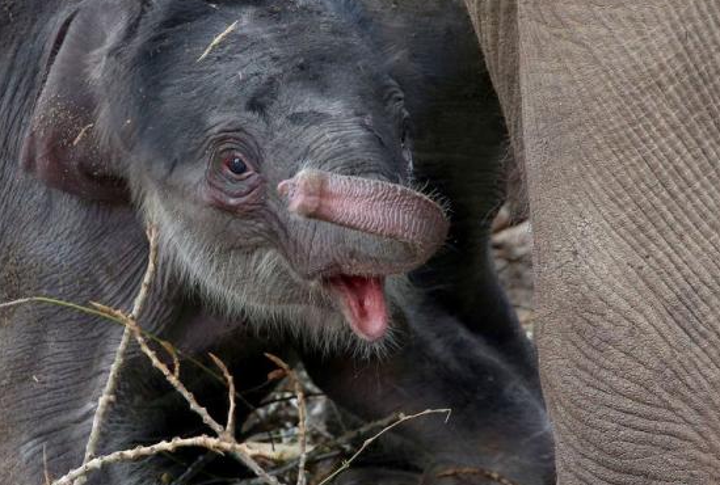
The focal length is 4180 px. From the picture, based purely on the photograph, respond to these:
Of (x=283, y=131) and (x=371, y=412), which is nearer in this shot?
(x=283, y=131)

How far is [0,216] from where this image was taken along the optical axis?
6702mm

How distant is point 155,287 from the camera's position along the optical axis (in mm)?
6508

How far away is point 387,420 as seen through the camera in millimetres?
6755

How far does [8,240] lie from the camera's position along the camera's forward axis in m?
6.65

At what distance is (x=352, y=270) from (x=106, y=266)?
2.90ft

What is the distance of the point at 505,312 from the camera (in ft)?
25.8

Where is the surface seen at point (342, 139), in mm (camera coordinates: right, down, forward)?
(-23, -142, 5756)

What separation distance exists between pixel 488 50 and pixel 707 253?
0.96 m

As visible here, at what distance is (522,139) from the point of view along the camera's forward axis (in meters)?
5.67

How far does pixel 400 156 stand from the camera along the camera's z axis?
5939 millimetres

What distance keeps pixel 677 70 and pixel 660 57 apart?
1.0 inches

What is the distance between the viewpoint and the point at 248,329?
6.70 metres

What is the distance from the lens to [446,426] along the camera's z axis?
23.1 ft

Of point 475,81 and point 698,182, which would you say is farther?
point 475,81

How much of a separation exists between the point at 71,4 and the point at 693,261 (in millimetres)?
2022

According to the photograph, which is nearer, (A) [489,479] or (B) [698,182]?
(B) [698,182]

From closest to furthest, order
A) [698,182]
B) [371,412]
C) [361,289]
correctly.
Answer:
[698,182] → [361,289] → [371,412]

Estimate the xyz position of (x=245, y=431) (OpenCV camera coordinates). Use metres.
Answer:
(-0.21, 0.35, 7.61)

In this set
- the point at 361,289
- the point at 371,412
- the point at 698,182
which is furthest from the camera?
the point at 371,412

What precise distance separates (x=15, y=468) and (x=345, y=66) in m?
0.85

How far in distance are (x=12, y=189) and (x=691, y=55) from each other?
81.6 inches

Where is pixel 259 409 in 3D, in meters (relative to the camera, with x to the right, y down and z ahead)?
(-0.19, 0.32, 7.90)
